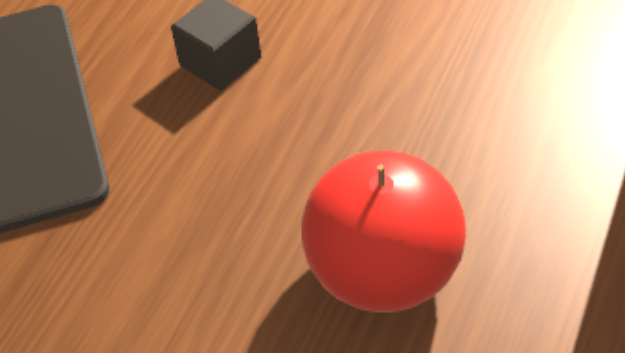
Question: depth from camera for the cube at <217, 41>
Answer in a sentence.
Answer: The z-distance from the camera to the cube at <217, 41> is 0.536m.

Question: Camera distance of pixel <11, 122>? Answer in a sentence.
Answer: Judging by eye, pixel <11, 122> is 0.541m from the camera.

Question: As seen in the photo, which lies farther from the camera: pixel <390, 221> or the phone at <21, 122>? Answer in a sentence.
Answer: Looking at pixel <390, 221> and the phone at <21, 122>, the one further back is the phone at <21, 122>.

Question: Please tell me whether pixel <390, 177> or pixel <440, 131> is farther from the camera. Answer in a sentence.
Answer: Comparing pixel <390, 177> with pixel <440, 131>, the object at greater depth is pixel <440, 131>.

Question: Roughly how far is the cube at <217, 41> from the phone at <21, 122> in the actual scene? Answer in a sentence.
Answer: A string stretched from the cube at <217, 41> to the phone at <21, 122> would measure 0.105m.

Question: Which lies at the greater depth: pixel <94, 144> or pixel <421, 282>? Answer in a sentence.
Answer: Between pixel <94, 144> and pixel <421, 282>, the one lying at greater depth is pixel <94, 144>.

